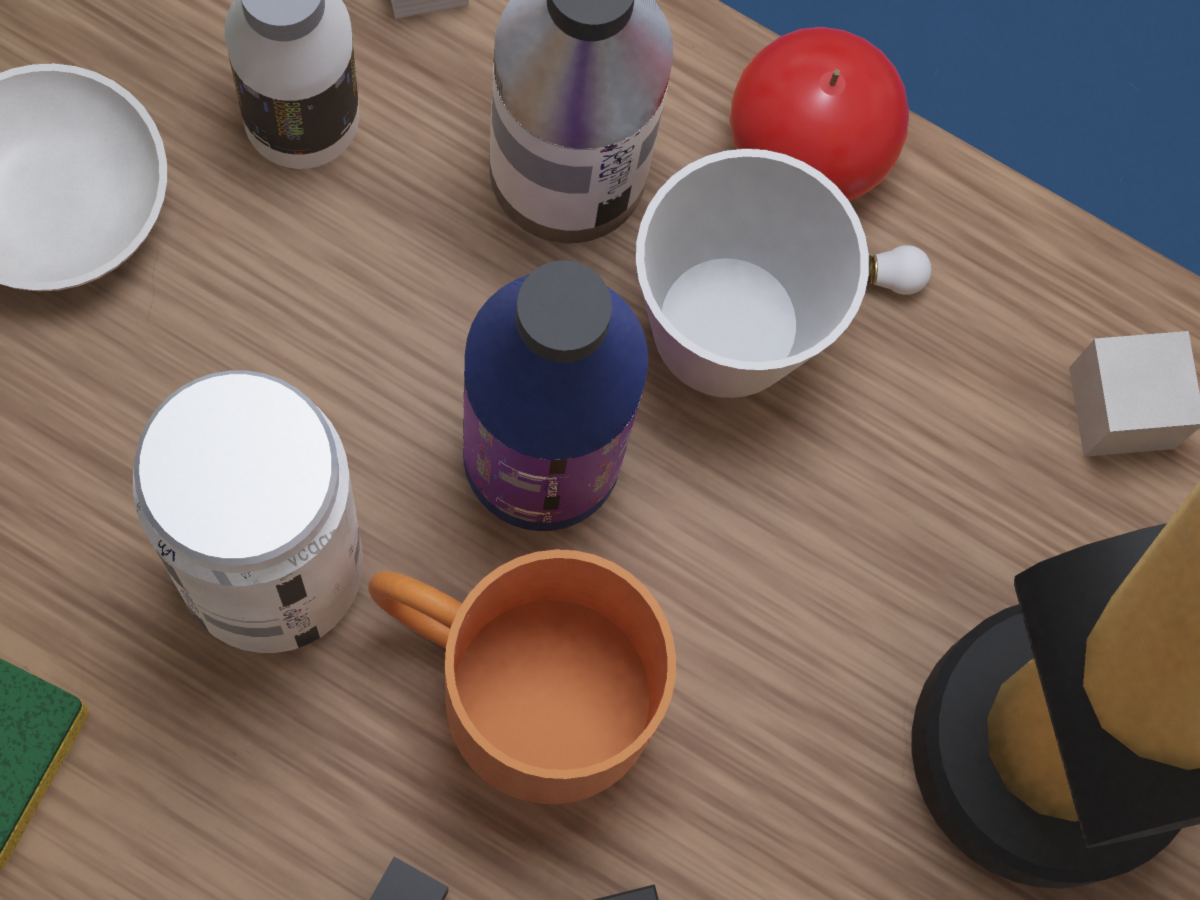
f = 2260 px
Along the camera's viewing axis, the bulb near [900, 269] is 35 inches out.
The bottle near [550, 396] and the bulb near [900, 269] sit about 8 inches from each other.
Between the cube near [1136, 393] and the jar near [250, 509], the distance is 14 inches.
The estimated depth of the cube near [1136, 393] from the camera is 34 inches.
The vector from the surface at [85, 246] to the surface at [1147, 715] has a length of 19 inches.
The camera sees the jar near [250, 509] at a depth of 28 inches.
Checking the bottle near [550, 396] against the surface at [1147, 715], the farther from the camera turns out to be the bottle near [550, 396].
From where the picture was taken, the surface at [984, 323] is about 36 inches away.
